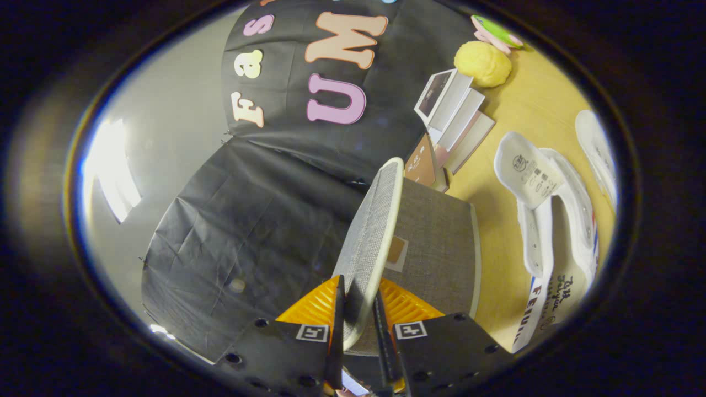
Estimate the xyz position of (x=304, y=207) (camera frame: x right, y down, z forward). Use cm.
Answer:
(-30.4, 1.3, 101.1)

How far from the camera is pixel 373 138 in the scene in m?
0.909

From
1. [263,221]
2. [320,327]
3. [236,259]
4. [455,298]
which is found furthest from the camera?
[263,221]

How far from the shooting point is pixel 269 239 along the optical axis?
85.4cm

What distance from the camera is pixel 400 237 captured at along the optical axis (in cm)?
18.2

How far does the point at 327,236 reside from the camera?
0.931 meters

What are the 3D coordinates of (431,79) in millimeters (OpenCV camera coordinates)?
(235, -464, 404)

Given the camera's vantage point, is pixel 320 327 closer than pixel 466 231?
Yes

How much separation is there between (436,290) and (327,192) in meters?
1.010

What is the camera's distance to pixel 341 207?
108.0 cm

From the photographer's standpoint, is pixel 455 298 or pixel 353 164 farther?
pixel 353 164

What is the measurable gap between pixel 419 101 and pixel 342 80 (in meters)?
0.442

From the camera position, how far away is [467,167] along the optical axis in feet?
1.034

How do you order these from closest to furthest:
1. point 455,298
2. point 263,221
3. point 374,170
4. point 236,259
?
point 455,298
point 236,259
point 263,221
point 374,170

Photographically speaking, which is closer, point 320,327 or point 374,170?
point 320,327

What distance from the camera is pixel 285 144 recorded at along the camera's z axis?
1177mm

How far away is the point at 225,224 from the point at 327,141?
2.752 ft

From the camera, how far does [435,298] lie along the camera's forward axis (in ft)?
0.494

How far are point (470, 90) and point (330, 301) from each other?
41.9 centimetres

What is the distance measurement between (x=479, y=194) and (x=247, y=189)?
3.879ft

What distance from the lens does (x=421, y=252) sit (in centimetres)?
17.9

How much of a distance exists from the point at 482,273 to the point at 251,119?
1558 millimetres

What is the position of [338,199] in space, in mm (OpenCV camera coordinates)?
(-117, -40, 1096)
